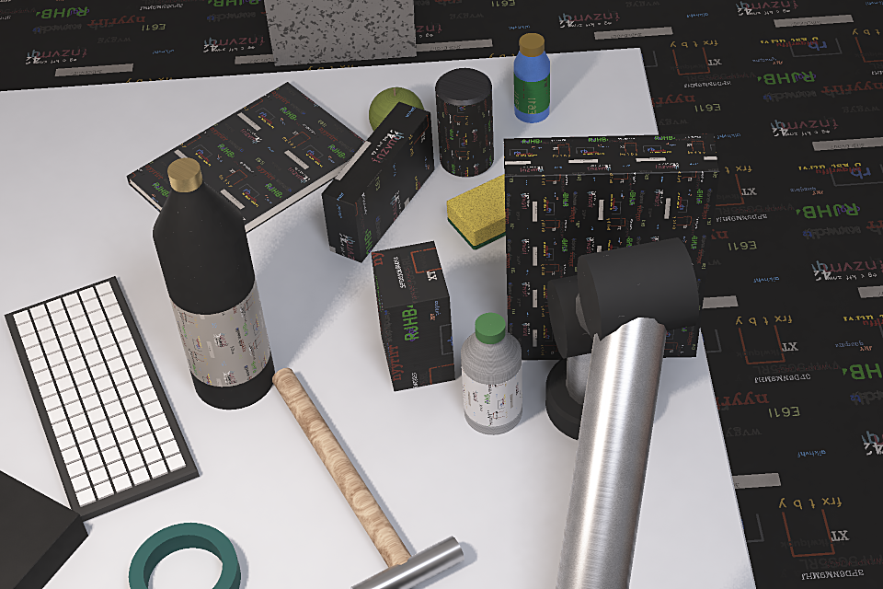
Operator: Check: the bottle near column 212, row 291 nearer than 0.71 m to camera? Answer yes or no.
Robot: no
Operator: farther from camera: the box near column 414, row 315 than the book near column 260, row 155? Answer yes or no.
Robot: no
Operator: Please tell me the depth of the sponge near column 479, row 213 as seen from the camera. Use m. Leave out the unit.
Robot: 1.71
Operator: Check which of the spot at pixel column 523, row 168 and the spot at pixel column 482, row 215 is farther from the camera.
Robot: spot at pixel column 482, row 215
